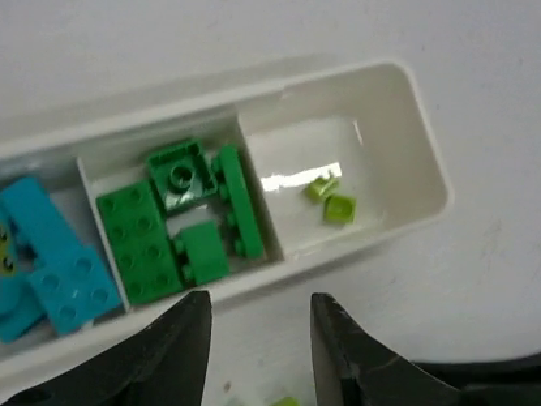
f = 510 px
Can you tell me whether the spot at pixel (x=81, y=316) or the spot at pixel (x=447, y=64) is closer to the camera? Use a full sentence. Looking at the spot at pixel (x=81, y=316) and the spot at pixel (x=447, y=64), what sits nearer the lens is the spot at pixel (x=81, y=316).
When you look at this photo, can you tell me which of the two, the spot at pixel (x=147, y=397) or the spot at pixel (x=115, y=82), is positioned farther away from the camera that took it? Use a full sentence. Between the spot at pixel (x=115, y=82) and the spot at pixel (x=147, y=397), the one that lies farther from the camera is the spot at pixel (x=115, y=82).
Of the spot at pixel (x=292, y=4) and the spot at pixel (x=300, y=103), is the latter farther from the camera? no
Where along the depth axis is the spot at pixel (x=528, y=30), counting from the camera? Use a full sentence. The z-distance from the camera to the spot at pixel (x=528, y=30) is 15.9 in.
